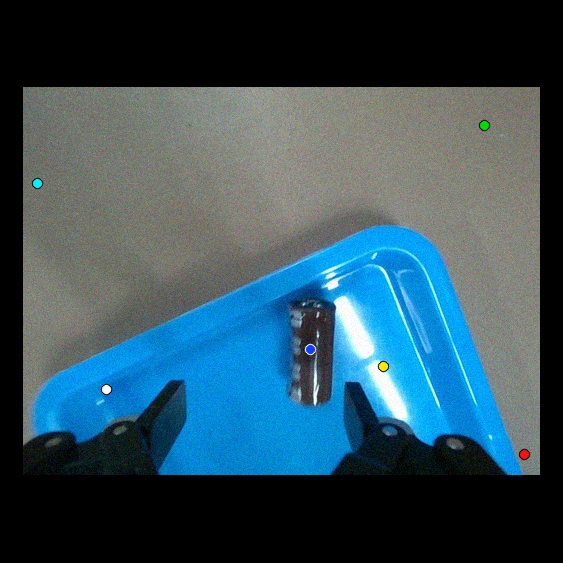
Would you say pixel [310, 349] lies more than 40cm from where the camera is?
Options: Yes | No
No
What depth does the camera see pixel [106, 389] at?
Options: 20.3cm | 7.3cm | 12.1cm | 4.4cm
20.3cm
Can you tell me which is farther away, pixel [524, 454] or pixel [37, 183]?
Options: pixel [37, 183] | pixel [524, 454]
pixel [524, 454]
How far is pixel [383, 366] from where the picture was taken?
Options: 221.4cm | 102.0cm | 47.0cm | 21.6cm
21.6cm
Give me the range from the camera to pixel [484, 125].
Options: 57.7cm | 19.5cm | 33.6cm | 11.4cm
19.5cm
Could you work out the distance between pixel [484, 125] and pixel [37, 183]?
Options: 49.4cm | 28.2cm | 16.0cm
28.2cm
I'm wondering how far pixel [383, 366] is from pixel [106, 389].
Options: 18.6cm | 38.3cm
18.6cm
